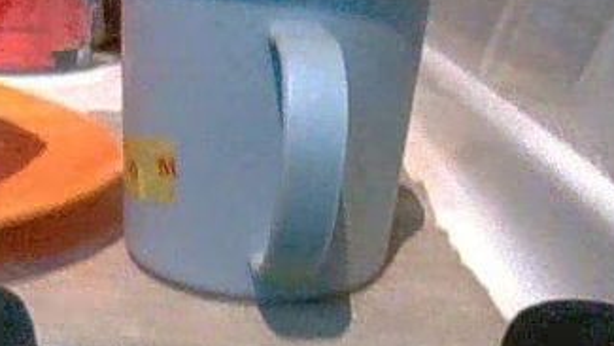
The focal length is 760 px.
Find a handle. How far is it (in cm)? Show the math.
Position in the image: (314, 89)
Edge pixels: (293, 283), (313, 25)
Size in the image = √((313 − 293)² + (283 − 25)²) = 259 px
Real size ≈ 5.5 cm
Depth = focal length × real size / size in the image = 760 × 5.5 / 259 = 16.1 cm
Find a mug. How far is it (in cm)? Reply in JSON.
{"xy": [272, 70], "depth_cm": 16.6}
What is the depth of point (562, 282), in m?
0.20
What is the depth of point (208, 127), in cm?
17.7
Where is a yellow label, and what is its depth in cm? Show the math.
Position in the image: (150, 161)
Edge pixels: (151, 137), (151, 203)
Size in the image = 203 − 137 = 66 px
Real size ≈ 1.7 cm
Depth = focal length × real size / size in the image = 760 × 1.7 / 66 = 19.6 cm
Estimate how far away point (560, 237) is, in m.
0.20
